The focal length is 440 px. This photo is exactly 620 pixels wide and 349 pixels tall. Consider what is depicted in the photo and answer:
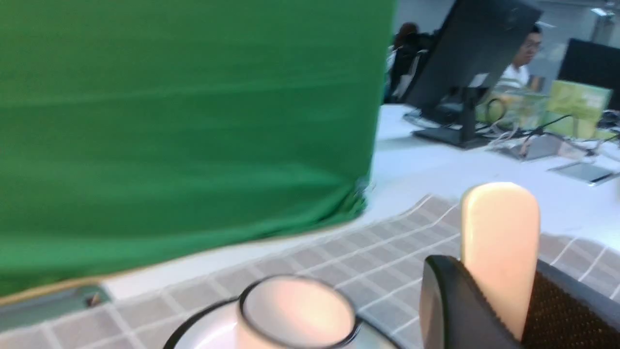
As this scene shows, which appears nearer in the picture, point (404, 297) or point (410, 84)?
point (404, 297)

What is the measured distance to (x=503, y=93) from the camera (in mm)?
1513

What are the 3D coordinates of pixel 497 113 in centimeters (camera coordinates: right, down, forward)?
(62.7, -22.6, 148.4)

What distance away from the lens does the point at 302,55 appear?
1.608 feet

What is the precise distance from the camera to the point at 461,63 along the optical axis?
1156mm

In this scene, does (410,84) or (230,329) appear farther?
(410,84)

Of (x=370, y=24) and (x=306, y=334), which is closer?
(x=306, y=334)

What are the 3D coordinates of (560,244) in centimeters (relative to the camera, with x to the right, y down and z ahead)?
(36.0, 9.3, 63.8)

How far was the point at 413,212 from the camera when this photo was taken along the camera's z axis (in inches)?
27.45

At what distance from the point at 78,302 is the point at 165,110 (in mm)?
179

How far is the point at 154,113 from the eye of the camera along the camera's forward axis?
39.9 centimetres

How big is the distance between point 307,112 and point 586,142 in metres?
1.560

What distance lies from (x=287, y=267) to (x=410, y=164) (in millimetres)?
555

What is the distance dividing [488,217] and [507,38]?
4.443 ft

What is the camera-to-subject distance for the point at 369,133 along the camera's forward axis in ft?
2.049

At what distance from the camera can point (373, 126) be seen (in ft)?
2.059

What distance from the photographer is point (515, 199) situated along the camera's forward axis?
104 millimetres
